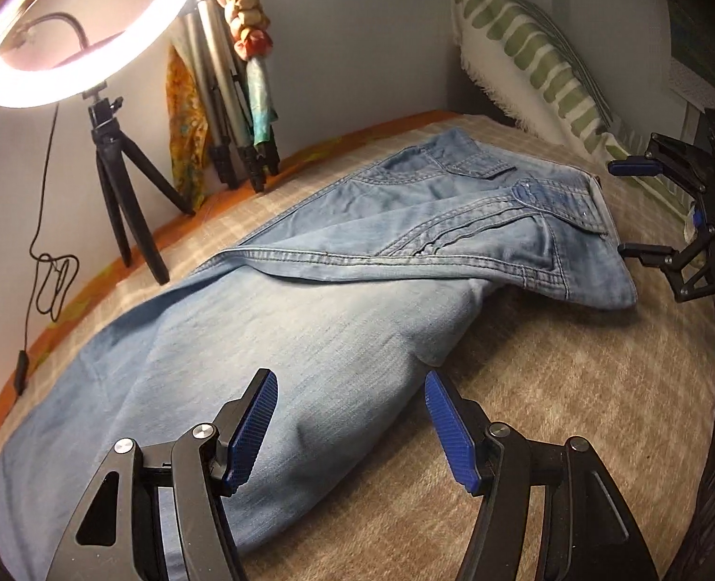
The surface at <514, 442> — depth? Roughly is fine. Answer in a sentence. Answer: Measured from the camera, the surface at <514, 442> is 66 millimetres away.
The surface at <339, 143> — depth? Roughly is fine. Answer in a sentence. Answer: Measured from the camera, the surface at <339, 143> is 410 millimetres away.
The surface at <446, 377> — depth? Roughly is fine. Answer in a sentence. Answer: Measured from the camera, the surface at <446, 377> is 107 millimetres away.
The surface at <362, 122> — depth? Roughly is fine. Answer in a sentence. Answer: Measured from the camera, the surface at <362, 122> is 443 millimetres away.
